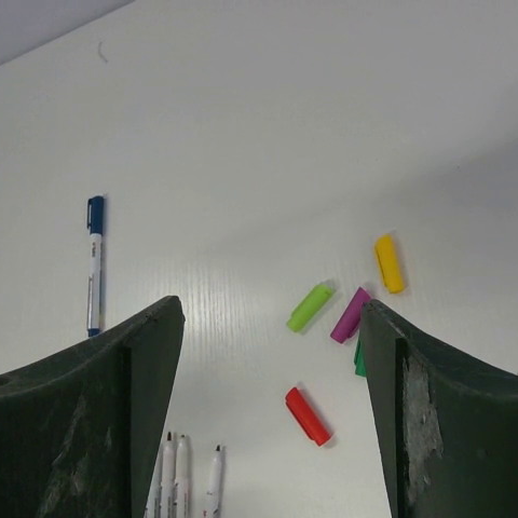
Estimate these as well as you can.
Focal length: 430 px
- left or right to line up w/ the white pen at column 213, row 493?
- Left for the white pen at column 213, row 493.
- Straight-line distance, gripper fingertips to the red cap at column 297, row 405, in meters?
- That's about 0.173 meters.
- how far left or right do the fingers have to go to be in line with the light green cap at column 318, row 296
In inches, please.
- Looks like 1.0 inches right.
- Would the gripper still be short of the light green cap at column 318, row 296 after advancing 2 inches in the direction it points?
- Yes.
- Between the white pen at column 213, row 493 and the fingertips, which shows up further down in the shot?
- In the shot, the white pen at column 213, row 493 appears further down.
